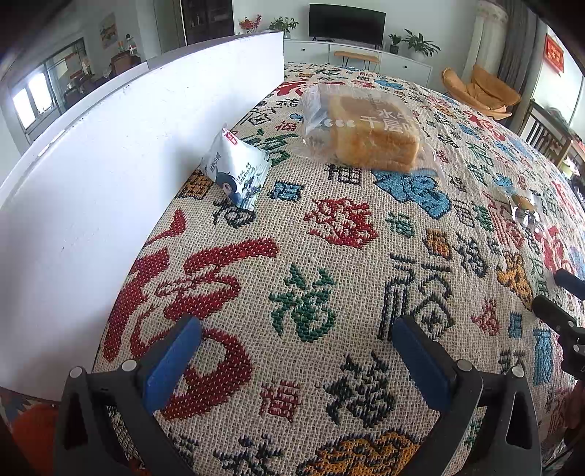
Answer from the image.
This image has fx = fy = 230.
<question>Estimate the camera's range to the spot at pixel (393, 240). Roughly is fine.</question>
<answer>14 centimeters</answer>
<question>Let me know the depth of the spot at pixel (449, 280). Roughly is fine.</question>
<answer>12 centimeters</answer>
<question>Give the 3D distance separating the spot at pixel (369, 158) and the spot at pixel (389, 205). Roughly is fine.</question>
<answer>4 centimeters</answer>
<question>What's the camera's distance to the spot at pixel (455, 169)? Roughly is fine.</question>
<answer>19 centimeters</answer>
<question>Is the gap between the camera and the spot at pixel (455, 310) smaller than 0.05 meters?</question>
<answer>no</answer>
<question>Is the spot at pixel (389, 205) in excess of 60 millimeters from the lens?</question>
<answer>yes</answer>
